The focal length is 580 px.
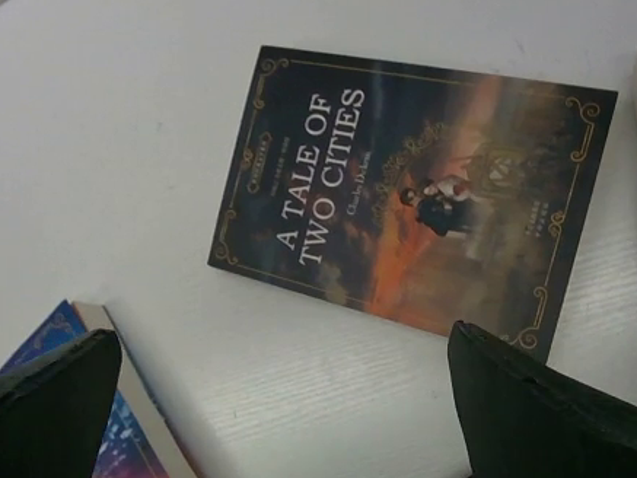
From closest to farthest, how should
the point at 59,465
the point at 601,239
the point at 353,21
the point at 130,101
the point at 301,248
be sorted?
1. the point at 59,465
2. the point at 601,239
3. the point at 301,248
4. the point at 353,21
5. the point at 130,101

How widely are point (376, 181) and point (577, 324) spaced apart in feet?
0.442

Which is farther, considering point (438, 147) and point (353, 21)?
point (353, 21)

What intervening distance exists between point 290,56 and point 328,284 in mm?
149

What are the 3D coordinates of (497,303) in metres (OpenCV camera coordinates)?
(0.095, 0.034, 0.306)

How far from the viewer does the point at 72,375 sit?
11.7cm

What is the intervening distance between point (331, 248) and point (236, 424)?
129mm

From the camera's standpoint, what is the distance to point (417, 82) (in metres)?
0.340

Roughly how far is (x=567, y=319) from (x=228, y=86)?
27.5 cm

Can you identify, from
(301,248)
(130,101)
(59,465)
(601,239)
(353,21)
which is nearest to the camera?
(59,465)

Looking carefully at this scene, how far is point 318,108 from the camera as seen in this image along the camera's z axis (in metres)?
0.359

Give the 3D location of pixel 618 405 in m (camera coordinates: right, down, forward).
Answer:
(0.048, 0.027, 0.092)

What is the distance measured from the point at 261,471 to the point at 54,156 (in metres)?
0.301

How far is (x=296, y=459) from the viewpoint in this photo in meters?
0.344

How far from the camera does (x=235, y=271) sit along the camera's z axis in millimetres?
366

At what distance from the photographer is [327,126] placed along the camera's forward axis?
1.167ft

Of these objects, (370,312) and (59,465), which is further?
(370,312)

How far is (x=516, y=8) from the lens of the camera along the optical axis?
358mm

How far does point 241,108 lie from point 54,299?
0.204m

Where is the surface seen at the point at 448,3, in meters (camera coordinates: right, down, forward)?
(0.082, -0.150, 0.375)

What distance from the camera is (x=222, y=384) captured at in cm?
37.2

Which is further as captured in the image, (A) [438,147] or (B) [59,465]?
(A) [438,147]

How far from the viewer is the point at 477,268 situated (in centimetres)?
31.3
